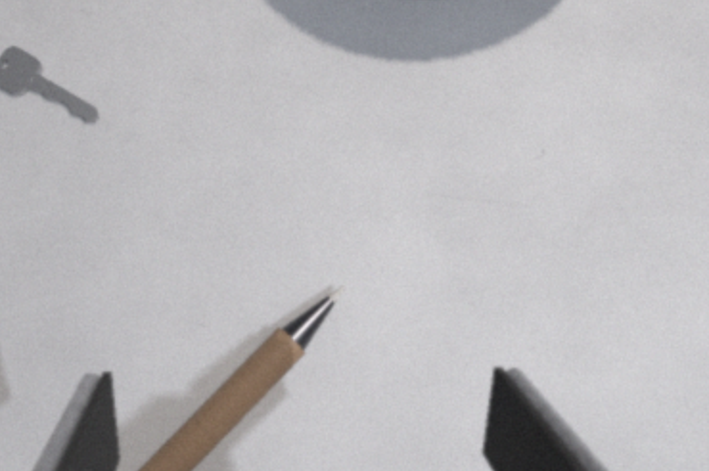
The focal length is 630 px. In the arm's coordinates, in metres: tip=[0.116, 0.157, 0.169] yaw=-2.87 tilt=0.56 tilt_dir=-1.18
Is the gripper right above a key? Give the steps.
Key: at (31, 77)
Spot straight below the gripper: (303, 417)
Error right in the image ≈ -0.110 m
Error up in the image ≈ 0.140 m
Image right, in the arm's axes = (cos(yaw), sin(yaw)) = (cos(-2.87), sin(-2.87)) = (-0.963, -0.268)
Image up, in the arm's axes = (-sin(yaw), cos(yaw)) = (0.268, -0.963)
Move = error right * image right + error up * image up = -0.110 * (-0.963, -0.268) + 0.140 * (0.268, -0.963) = (0.143, -0.105) m
Target = tip + move = (0.116, 0.157) + (0.143, -0.105) = (0.259, 0.052) m
Length of the move = sqrt(0.143^2 + (-0.105)^2) = 0.177 m
Lined up (within 0.02 m)? 0.177 >= 0.02, so no
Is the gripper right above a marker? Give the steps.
Marker: at (221, 412)
Spot straight below the gripper: (303, 417)
Error right in the image ≈ -0.029 m
Error up in the image ≈ 0.002 m
Image right, in the arm's axes = (cos(yaw), sin(yaw)) = (cos(-2.87), sin(-2.87)) = (-0.963, -0.268)
Image up, in the arm's axes = (-sin(yaw), cos(yaw)) = (0.268, -0.963)
Move = error right * image right + error up * image up = -0.029 * (-0.963, -0.268) + 0.002 * (0.268, -0.963) = (0.028, 0.006) m
Target = tip + move = (0.116, 0.157) + (0.028, 0.006) = (0.144, 0.163) m
Length of the move = sqrt(0.028^2 + 0.006^2) = 0.029 m
Lined up (within 0.02 m)? 0.029 >= 0.02, so no
